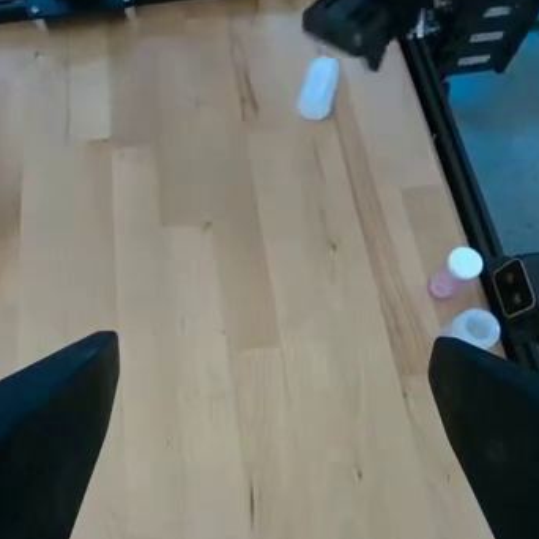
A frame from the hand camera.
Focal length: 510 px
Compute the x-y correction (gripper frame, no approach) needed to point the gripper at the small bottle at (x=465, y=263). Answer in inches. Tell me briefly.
Shift 6.9 in right and 3.0 in down.
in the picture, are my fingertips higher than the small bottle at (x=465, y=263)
No.
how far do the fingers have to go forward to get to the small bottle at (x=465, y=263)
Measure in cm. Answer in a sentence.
To be level with the small bottle at (x=465, y=263), the gripper must still advance 28.5 cm.
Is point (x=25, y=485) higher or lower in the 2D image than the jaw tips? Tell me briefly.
Point (x=25, y=485) is lower in the 2D image.
